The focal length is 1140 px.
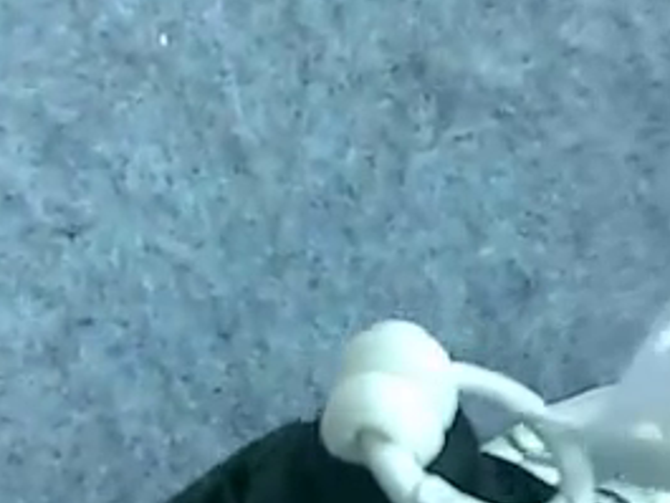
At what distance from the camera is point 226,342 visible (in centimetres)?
18.8

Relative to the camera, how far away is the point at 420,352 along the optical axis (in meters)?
0.12

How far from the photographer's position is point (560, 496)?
110mm

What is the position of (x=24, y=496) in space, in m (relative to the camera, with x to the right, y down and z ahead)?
(-0.047, 0.037, 0.180)

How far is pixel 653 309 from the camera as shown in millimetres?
195

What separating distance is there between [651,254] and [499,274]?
0.03 m

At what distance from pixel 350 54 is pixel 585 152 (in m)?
0.04

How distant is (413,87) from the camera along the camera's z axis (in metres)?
0.20

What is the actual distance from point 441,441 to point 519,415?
0.01 m

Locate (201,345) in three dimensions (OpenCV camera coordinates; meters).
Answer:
(-0.021, 0.015, 0.187)

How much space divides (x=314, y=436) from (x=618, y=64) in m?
0.11

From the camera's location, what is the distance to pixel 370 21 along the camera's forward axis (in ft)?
0.66

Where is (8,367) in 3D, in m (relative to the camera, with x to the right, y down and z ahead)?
(-0.050, 0.018, 0.184)

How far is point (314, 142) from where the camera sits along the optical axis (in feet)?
0.64

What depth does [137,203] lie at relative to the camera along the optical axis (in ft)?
0.63

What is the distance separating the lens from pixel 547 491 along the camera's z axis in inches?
4.45

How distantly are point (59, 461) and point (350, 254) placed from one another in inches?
2.21

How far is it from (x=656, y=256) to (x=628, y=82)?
0.108ft
